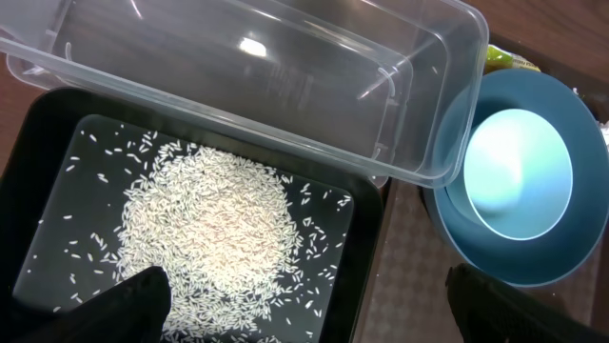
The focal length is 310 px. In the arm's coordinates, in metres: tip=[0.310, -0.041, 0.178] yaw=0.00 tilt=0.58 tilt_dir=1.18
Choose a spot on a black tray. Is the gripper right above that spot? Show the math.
Black tray: pixel (62, 108)
Where the gripper would land: (255, 225)
Gap right in the image ≈ -0.150 m
Gap up in the image ≈ 0.092 m
Image right, in the arm's axes = (cos(yaw), sin(yaw)) = (cos(0.00), sin(0.00)) = (1.000, 0.000)
Image up, in the arm's axes = (-sin(yaw), cos(yaw)) = (0.000, 1.000)
Move = gap right * image right + gap up * image up = -0.150 * (1.000, 0.000) + 0.092 * (0.000, 1.000) = (-0.150, 0.092) m
New position = tip + move = (0.310, -0.041) + (-0.150, 0.092) = (0.160, 0.051) m
Length of the move = sqrt((-0.150)^2 + 0.092^2) = 0.176 m
Lined up (within 0.02 m)? 0.176 >= 0.02, so no
